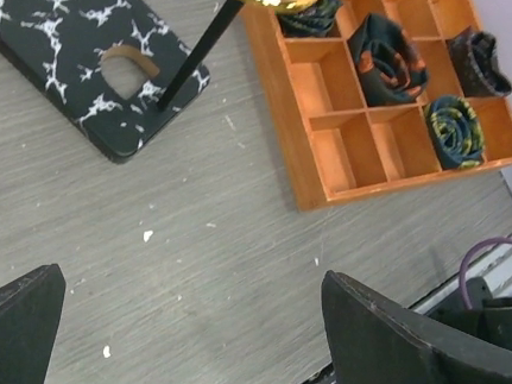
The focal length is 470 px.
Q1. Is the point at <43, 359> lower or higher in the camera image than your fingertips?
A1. lower

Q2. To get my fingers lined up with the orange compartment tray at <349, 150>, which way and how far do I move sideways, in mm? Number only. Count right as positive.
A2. 172

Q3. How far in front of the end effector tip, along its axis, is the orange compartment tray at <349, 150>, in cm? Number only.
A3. 32.0

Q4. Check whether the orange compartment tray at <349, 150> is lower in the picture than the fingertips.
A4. no

